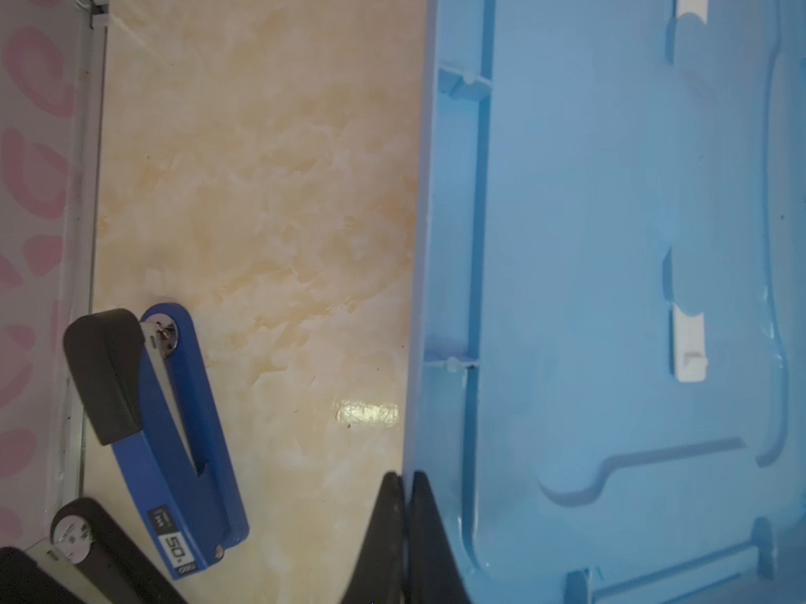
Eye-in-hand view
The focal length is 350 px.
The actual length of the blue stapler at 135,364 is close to 14.3 cm.
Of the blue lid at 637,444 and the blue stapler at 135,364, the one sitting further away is the blue stapler.
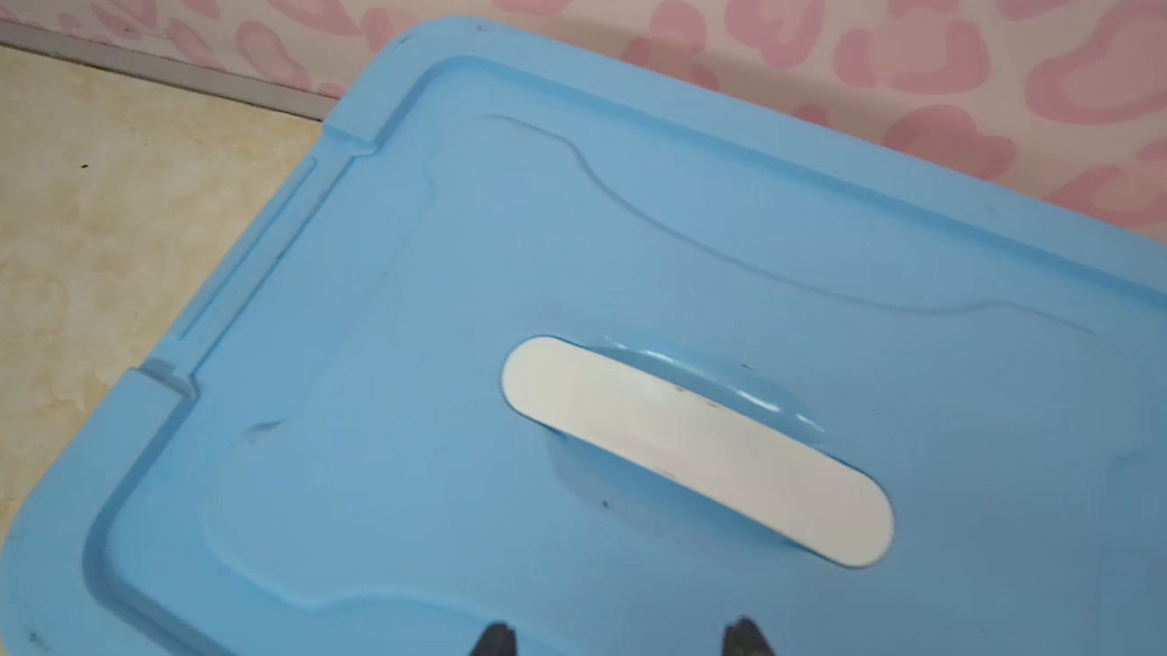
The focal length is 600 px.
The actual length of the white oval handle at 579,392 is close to 11.7 cm.
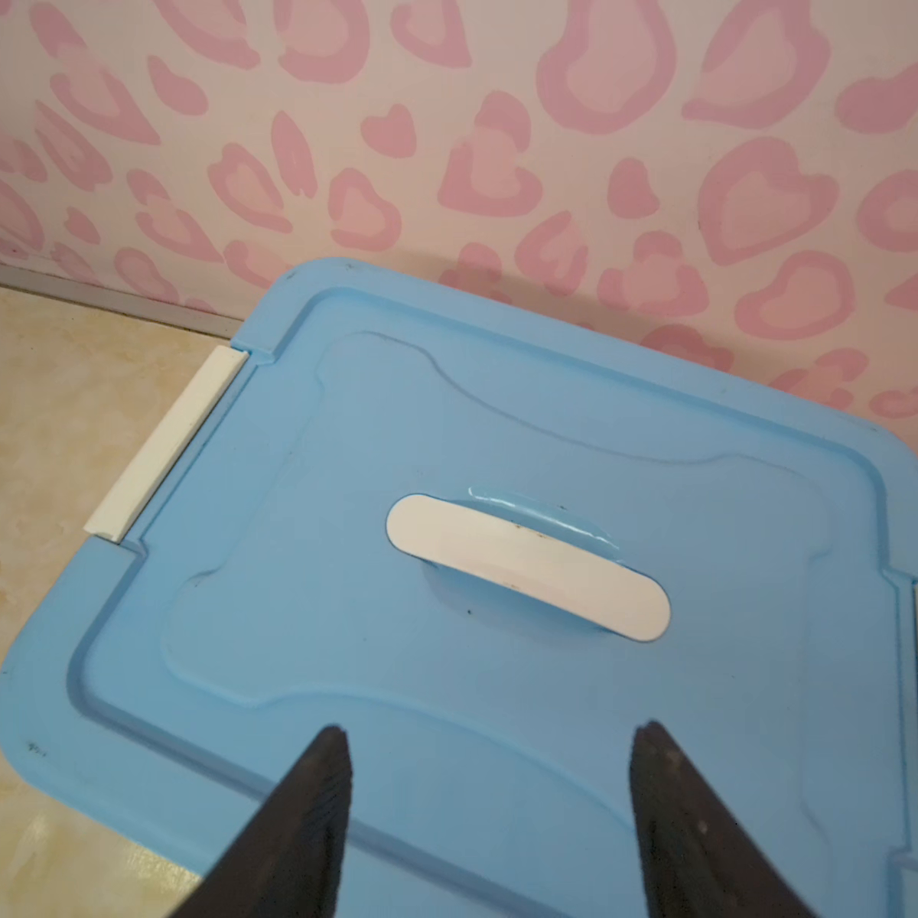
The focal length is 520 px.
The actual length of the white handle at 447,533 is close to 11.6 cm.
